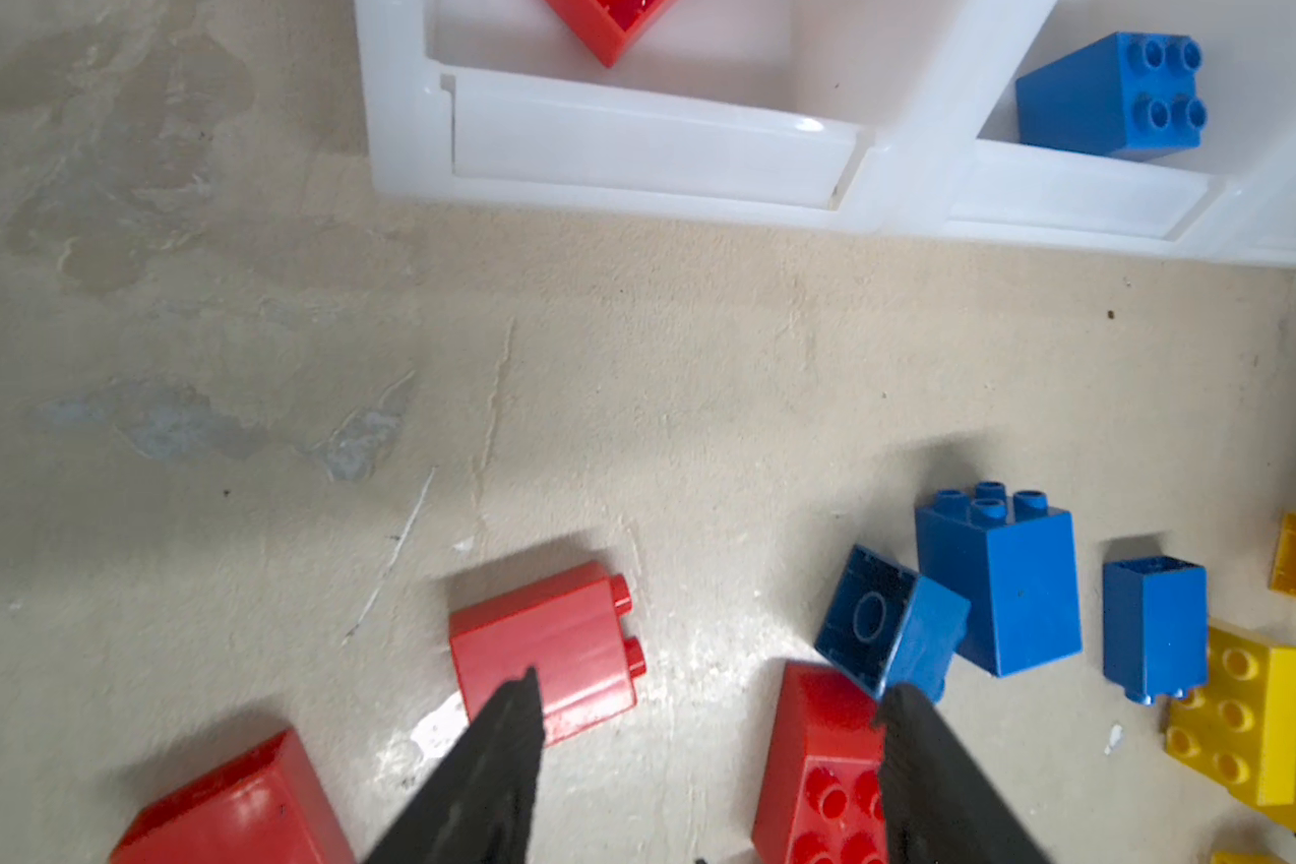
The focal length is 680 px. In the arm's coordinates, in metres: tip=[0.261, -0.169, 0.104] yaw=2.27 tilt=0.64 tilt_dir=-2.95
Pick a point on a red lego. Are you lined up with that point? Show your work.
Red lego: at (552, 632)
Going straight down, the gripper lands at: (599, 587)
Error right in the picture ~ -0.011 m
Error up in the picture ~ -0.009 m
Picture right, in the arm's axes = (cos(yaw), sin(yaw)) = (cos(2.27), sin(2.27)) = (-0.644, 0.765)
Picture up, in the arm's axes = (-sin(yaw), cos(yaw)) = (-0.765, -0.644)
Move = error right * picture right + error up * picture up = -0.011 * (-0.644, 0.765) + (-0.009) * (-0.765, -0.644) = (0.014, -0.003) m
Goal = tip + move = (0.261, -0.169) + (0.014, -0.003) = (0.275, -0.172) m
Length of the move = sqrt(0.014**2 + (-0.003)**2) = 0.014 m
Lined up (within 0.02 m)? 0.014 < 0.02, so yes
